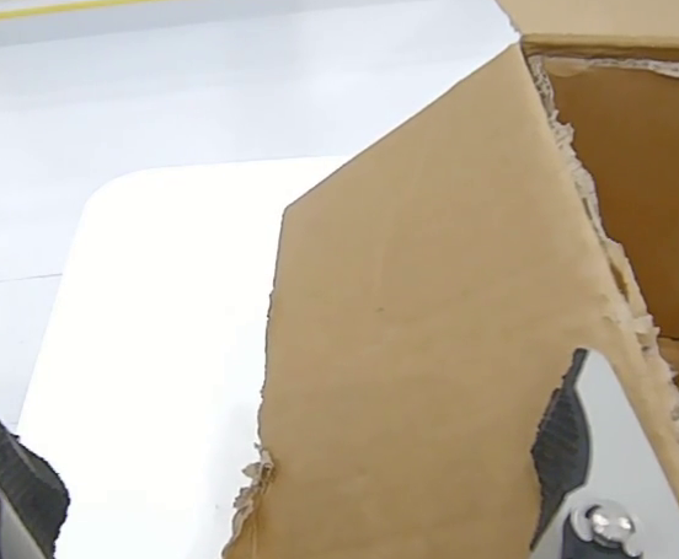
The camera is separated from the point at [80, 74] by 2.131 metres.
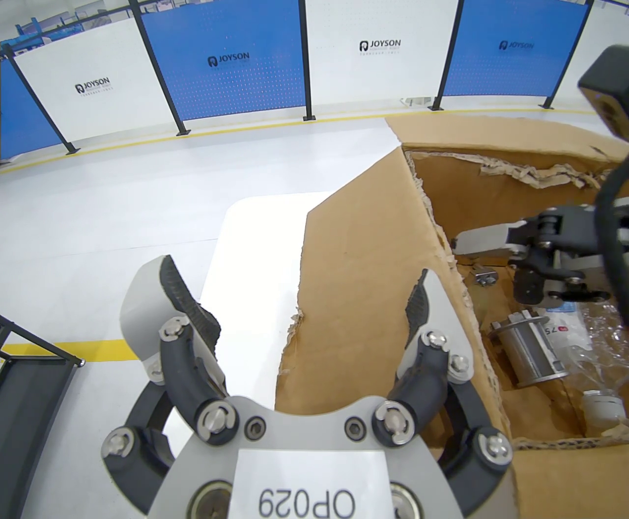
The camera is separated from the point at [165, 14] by 1.856 metres.
